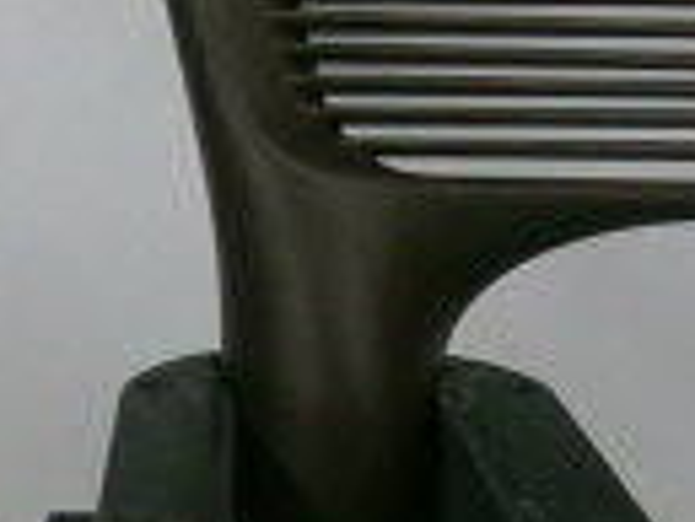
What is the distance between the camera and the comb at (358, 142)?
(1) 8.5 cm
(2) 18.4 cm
1
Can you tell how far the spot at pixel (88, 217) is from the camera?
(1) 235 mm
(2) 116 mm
1
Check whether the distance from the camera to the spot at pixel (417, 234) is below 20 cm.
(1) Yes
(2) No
1
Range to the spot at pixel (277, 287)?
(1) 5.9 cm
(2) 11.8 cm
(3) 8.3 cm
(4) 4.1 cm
3
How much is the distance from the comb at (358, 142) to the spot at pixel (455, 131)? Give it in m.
0.007 m
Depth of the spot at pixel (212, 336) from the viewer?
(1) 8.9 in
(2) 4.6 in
1
